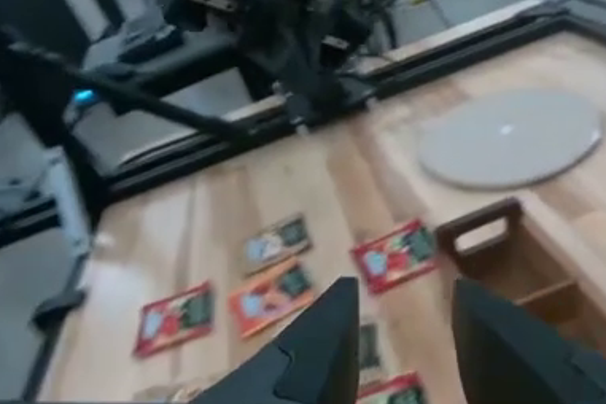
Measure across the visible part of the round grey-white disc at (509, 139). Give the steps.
Real size ≈ 19.0 cm
Opposite edges: (419, 154), (600, 124)
Size in pixels = √((600 - 419)² + (154 - 124)²) = 183 px
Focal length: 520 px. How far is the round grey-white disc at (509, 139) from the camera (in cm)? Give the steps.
Depth = focal length × real size / size in pixels = 520 × 19.0 / 183 = 54.0 cm
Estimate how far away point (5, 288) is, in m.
2.37
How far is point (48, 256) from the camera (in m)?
2.49
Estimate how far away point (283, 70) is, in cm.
41.8
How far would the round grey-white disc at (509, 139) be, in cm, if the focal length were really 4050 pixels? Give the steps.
Depth = focal length × real size / size in pixels = 4050 × 19.0 / 183 = 420.5 cm
